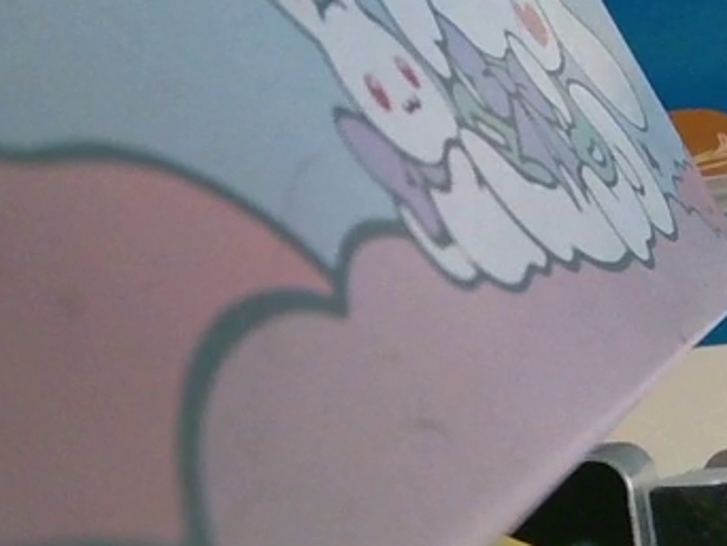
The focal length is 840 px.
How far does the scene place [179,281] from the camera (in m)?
0.054

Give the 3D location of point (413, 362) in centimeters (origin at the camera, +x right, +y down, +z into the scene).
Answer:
(0.4, 0.7, 6.9)

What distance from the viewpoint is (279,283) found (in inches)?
2.40

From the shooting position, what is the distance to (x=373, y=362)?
6.5cm

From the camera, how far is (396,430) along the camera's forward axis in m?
0.064

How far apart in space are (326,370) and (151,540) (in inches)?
0.75

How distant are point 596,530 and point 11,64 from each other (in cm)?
16.8

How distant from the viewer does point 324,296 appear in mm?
64

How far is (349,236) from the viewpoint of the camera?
2.76 inches

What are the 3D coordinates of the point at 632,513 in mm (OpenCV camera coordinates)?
(60, 54, 186)

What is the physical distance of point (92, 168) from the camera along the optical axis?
0.173 ft

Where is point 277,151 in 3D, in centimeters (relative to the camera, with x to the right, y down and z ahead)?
(-0.7, -1.0, 6.8)

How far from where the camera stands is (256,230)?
61 mm

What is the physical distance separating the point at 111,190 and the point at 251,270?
1.1 cm

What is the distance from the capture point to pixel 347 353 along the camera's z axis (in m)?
0.063

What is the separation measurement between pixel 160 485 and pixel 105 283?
0.040 feet
